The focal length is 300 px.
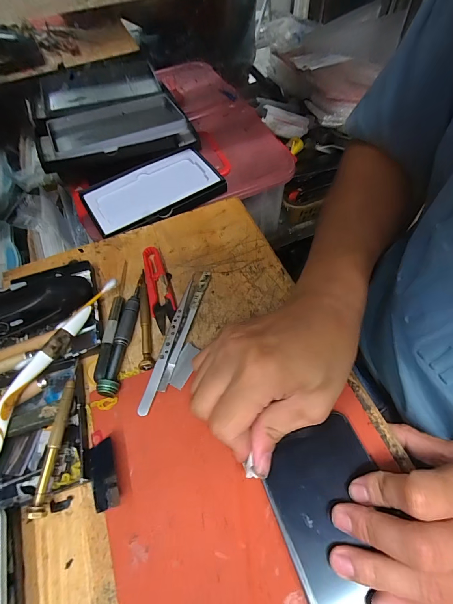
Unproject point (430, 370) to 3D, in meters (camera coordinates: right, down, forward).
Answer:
(0.186, 0.062, 0.277)

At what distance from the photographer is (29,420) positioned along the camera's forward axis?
0.776ft

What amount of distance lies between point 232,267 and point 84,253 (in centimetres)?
16.7

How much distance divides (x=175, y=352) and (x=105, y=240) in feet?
0.558

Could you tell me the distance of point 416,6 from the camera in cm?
47.6

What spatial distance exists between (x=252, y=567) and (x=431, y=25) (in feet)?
1.287

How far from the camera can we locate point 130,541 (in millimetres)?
205

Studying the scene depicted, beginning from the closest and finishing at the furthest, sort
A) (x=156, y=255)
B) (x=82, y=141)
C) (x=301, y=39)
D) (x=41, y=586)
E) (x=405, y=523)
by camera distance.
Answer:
(x=405, y=523)
(x=41, y=586)
(x=156, y=255)
(x=82, y=141)
(x=301, y=39)

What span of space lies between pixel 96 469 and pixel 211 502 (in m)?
0.090

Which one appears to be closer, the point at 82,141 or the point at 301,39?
the point at 82,141

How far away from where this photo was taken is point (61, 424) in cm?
23.2

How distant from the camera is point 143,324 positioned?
285 millimetres

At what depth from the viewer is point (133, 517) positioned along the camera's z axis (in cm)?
21.1

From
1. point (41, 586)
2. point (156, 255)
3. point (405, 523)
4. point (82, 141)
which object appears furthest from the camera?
point (82, 141)

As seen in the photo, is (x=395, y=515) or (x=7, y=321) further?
(x=7, y=321)

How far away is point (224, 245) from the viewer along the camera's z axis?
1.119 feet

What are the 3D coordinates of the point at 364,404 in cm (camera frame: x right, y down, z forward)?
(11.1, 8.3, 24.6)

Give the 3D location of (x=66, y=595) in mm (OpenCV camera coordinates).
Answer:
(-102, 188, 196)

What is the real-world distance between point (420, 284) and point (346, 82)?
0.373 metres

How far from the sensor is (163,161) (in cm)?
43.1

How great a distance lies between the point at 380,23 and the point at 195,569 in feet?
2.410

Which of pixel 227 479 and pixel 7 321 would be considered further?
pixel 7 321

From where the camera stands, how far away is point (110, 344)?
26.9cm
